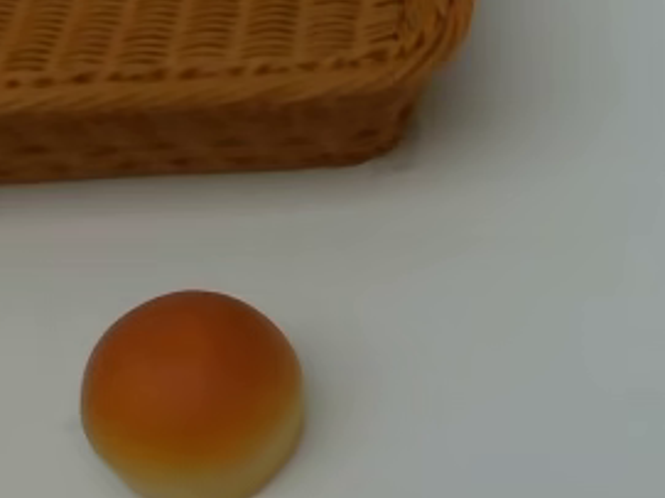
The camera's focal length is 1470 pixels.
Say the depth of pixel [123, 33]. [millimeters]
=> 652 mm
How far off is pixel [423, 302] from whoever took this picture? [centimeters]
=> 50.8 cm
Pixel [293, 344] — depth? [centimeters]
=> 50.5 cm
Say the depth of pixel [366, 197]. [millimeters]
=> 550 mm
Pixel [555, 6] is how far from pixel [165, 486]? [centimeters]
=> 28.0 cm
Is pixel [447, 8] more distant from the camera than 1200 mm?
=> No
